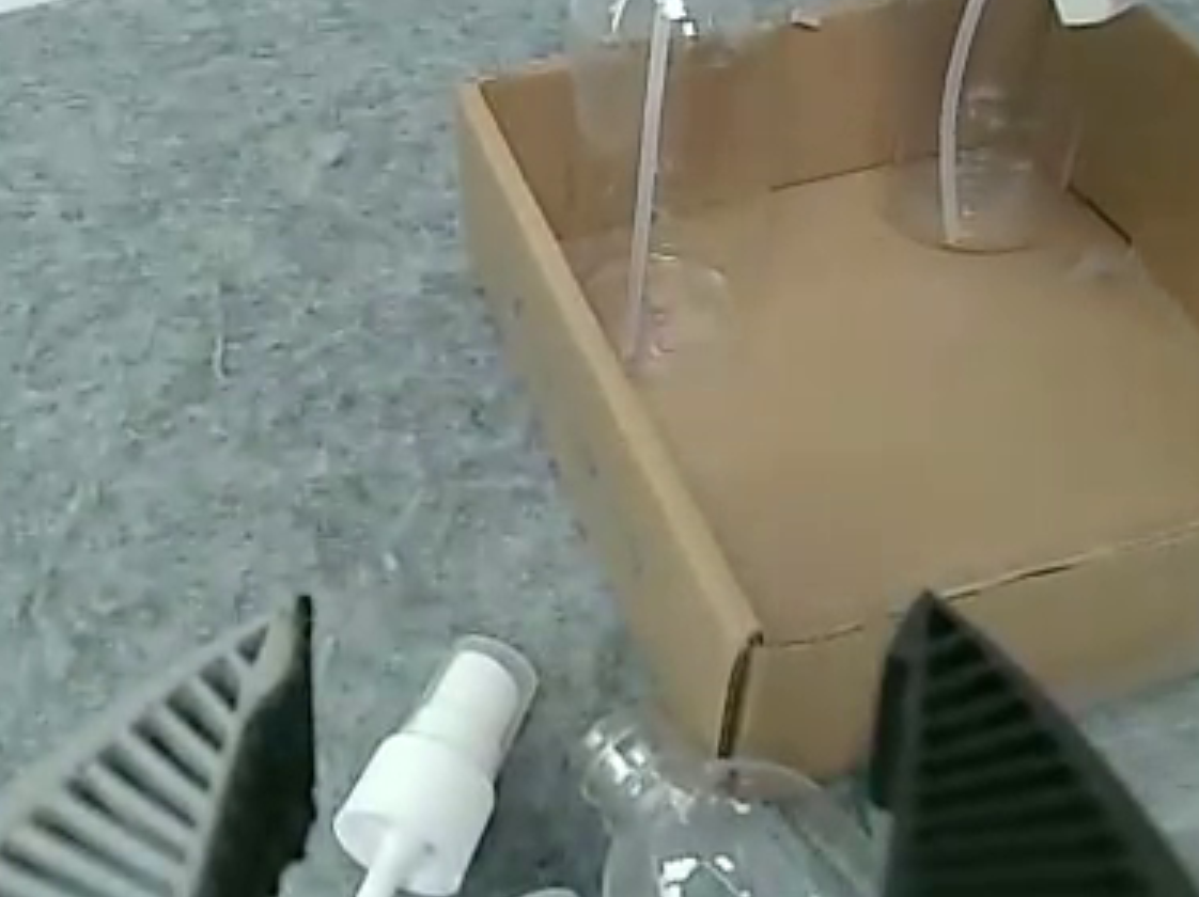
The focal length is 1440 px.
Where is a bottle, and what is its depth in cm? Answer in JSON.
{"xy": [681, 4], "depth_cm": 24.7}
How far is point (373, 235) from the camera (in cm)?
32.6
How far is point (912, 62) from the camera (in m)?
0.32
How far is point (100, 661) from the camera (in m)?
0.26
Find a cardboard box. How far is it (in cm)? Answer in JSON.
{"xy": [1187, 414], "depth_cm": 28.2}
